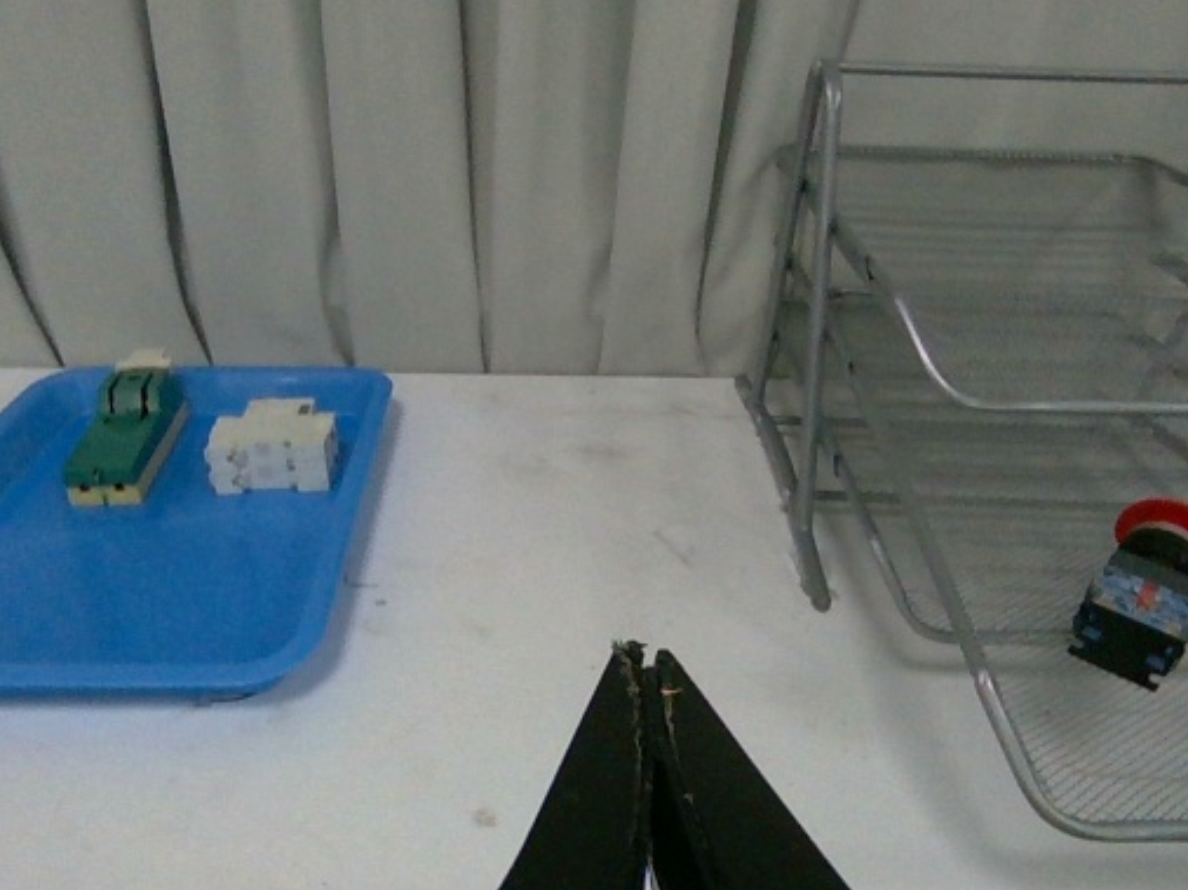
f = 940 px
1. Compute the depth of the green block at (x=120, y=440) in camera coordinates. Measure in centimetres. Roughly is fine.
Approximately 61cm.
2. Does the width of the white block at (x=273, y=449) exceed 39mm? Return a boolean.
True
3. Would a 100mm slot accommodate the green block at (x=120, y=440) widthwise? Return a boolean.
True
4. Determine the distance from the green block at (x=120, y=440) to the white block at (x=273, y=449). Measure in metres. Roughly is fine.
Approximately 0.10m.
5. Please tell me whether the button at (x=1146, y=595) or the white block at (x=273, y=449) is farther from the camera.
The white block.
